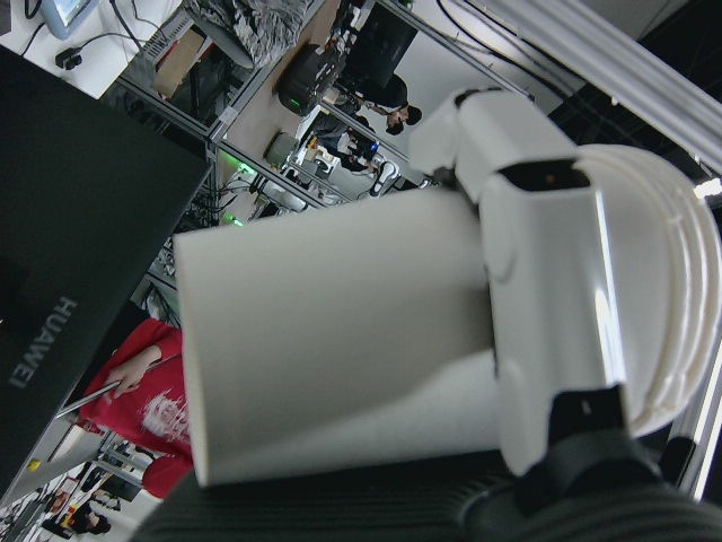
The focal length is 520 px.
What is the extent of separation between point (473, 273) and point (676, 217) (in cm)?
4.8

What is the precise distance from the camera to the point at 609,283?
93mm

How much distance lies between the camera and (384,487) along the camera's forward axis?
11.6 cm

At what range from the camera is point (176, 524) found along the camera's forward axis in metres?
0.105

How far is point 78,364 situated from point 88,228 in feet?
0.492

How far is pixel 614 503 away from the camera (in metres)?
0.081

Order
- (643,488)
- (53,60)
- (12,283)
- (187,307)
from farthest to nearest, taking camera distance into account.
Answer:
(53,60), (12,283), (187,307), (643,488)

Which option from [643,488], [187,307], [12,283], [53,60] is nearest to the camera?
[643,488]

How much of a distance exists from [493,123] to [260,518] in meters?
0.095

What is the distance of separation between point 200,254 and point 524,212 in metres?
0.070

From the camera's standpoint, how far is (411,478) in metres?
0.117

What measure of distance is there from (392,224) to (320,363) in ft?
0.117

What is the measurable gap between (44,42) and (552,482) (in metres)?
1.049

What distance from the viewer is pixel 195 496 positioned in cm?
11.5

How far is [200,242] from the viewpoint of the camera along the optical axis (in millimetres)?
122

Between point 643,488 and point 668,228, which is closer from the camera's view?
point 643,488

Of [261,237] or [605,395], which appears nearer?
[605,395]

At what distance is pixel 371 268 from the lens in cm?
11.3

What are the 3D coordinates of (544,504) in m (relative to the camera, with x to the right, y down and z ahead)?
(0.031, 0.040, 0.090)

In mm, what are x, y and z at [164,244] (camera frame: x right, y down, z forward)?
(-228, -35, 602)

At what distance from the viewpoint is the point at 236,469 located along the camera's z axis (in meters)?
0.110

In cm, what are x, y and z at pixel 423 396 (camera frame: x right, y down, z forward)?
(1.3, 2.6, 11.2)

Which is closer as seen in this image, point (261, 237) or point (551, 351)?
point (551, 351)
